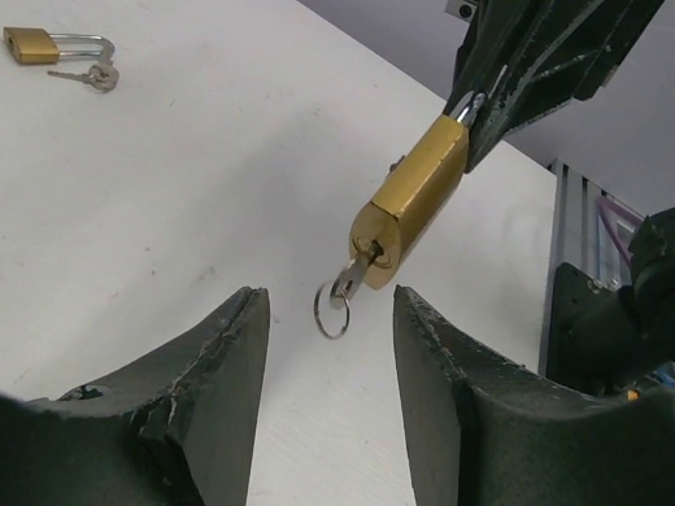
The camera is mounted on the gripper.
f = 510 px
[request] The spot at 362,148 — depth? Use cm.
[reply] around 46 cm
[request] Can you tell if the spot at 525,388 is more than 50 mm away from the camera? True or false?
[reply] true
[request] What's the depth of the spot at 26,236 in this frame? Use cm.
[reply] around 27 cm
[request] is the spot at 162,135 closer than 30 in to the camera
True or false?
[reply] true
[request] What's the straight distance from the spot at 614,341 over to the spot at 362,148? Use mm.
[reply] around 256 mm
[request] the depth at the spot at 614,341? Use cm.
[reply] around 37 cm
